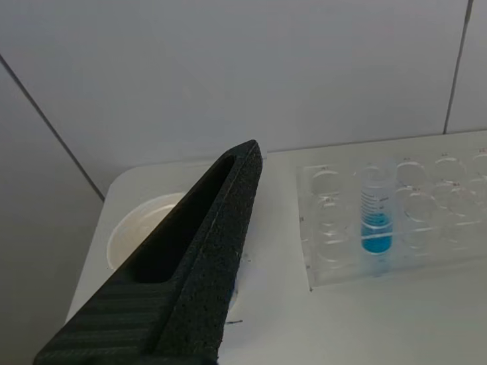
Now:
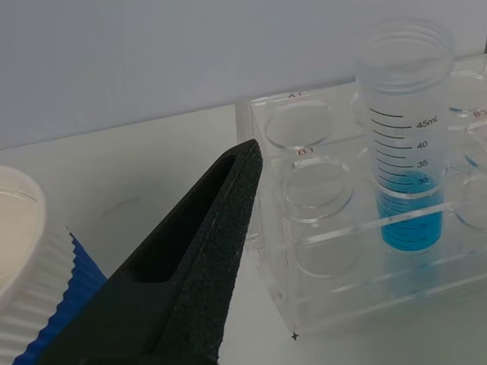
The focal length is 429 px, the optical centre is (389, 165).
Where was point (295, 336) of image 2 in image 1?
[311, 290]
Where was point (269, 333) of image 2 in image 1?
[297, 286]
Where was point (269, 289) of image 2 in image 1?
[299, 264]
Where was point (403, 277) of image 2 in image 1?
[371, 266]
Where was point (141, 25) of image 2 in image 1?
[240, 108]
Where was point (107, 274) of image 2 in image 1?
hidden
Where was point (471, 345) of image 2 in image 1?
[400, 303]
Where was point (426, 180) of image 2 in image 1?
[383, 221]
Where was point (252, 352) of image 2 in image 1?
[288, 295]
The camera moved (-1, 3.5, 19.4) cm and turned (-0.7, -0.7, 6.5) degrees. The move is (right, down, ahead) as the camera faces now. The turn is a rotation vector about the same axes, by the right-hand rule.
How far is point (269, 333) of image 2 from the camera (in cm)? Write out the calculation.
Same point in image 1: (297, 286)
Lens distortion: small
With the camera's turn undone = (297, 286) rotated by (0.7, 0.7, -6.5) degrees = (317, 289)
Parallax in x = 317 - 269 = 48 px
Pixels from centre = 317 - 389 = -72 px
Depth = (focal length * move right - pixels from centre * move ahead) / parallax = (429 * (-1) - (-72) * 19.4) / 48 = (-429 - (-1396.8)) / 48 = 967.8 / 48 = 20.2 cm
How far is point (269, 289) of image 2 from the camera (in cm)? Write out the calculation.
Same point in image 1: (299, 264)
Lens distortion: small
With the camera's turn undone = (299, 264) rotated by (0.7, 0.7, -6.5) degrees = (316, 267)
Parallax in x = 316 - 269 = 47 px
Pixels from centre = 316 - 389 = -73 px
Depth = (focal length * move right - pixels from centre * move ahead) / parallax = (429 * (-1) - (-73) * 19.4) / 47 = (-429 - (-1416.2)) / 47 = 987.2 / 47 = 21.0 cm
